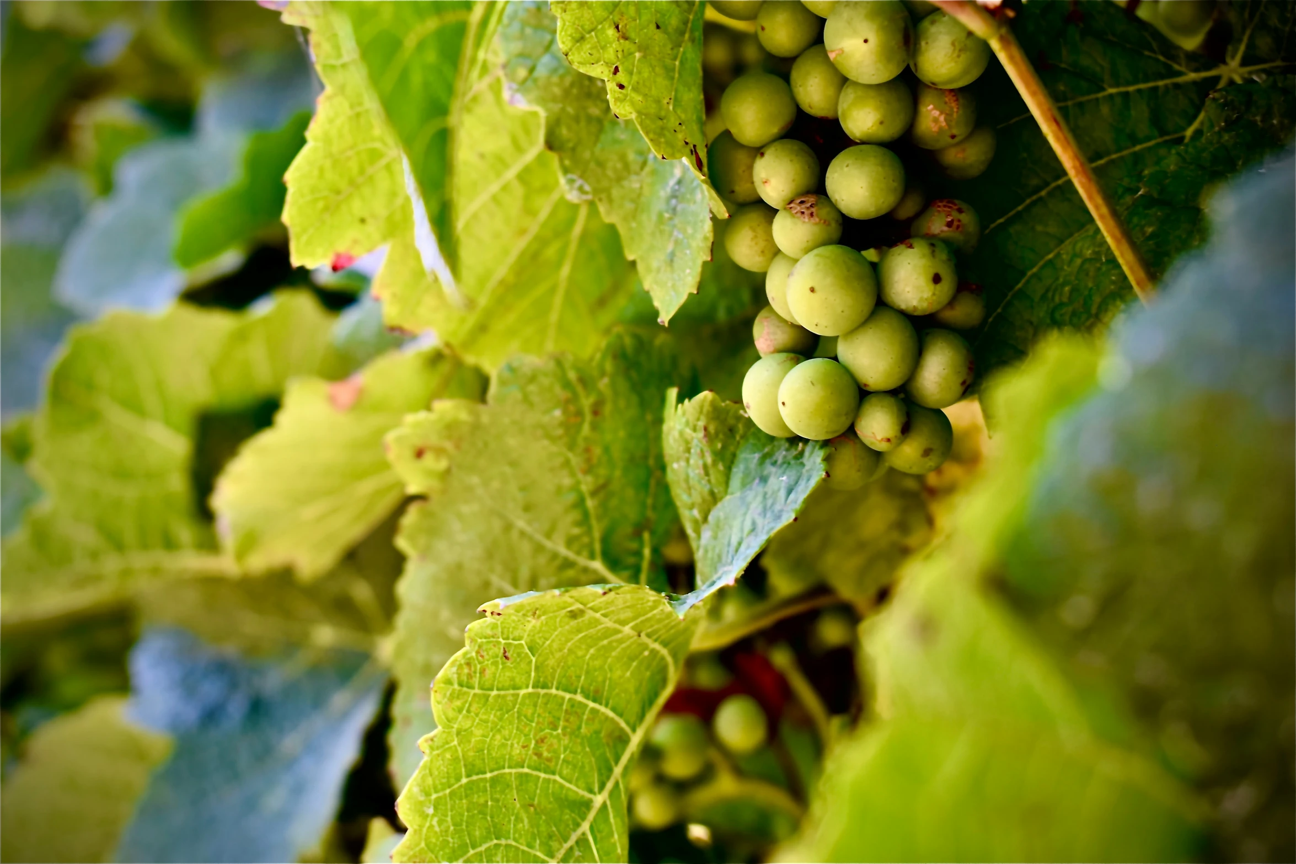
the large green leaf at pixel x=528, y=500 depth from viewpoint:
25.5 centimeters
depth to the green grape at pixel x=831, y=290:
19.8 centimeters
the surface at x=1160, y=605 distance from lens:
14.4 centimeters
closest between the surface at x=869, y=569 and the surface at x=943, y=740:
the surface at x=943, y=740
